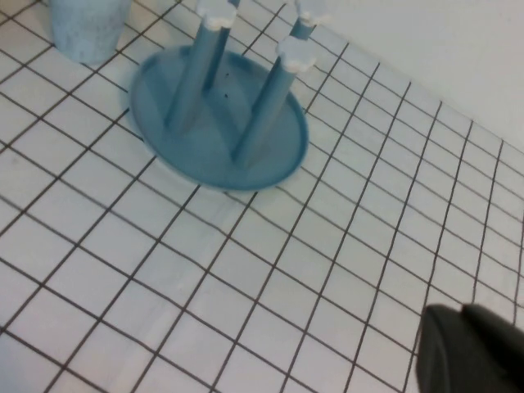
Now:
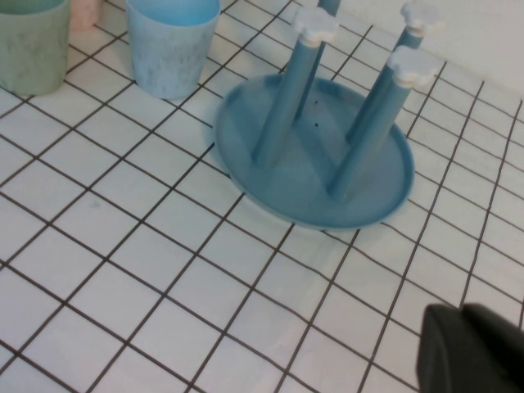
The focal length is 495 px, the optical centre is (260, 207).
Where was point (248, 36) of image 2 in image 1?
[167, 6]
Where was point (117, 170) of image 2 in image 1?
[35, 129]
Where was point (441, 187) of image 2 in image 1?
[331, 157]
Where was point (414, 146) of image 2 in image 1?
[312, 120]
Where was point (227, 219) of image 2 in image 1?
[139, 178]
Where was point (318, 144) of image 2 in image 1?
[227, 114]
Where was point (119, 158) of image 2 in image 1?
[37, 118]
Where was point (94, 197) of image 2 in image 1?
[13, 154]
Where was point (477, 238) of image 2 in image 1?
[356, 202]
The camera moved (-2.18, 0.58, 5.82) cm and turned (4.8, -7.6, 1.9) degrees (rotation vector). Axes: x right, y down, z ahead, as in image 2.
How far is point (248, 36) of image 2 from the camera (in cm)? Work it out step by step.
Same point in image 1: (167, 6)
Lens distortion: small
Without the rotation = (167, 6) rotated by (-4.8, 7.6, -1.9) degrees = (230, 58)
Disparity in y = 58 - 36 = 22 px
Pixels from centre = 58 - 207 = -149 px
Depth = (focal length · move down - pixels from centre · move ahead) / disparity = (495 · 0.58 - (-149) · 5.82) / 22 = (287.1 - (-867.18)) / 22 = 1154.28 / 22 = 52.5 cm
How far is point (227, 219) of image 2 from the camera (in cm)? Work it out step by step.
Same point in image 1: (139, 178)
Lens distortion: small
Without the rotation = (139, 178) rotated by (-4.8, 7.6, -1.9) degrees = (207, 223)
Disparity in x = 207 - 227 = -20 px
Pixels from centre = 207 - 260 = -53 px
Depth = (focal length · move right - pixels from centre · move ahead) / disparity = (495 · (-2.18) - (-53) · 5.82) / (-20) = (-1079.1 - (-308.46)) / (-20) = -770.64 / (-20) = 38.5 cm
